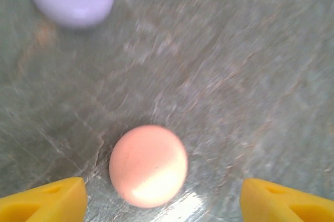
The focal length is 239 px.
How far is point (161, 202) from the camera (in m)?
0.14
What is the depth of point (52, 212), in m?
0.07
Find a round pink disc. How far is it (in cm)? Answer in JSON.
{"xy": [148, 166], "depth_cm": 14.1}
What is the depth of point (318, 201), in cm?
6.8
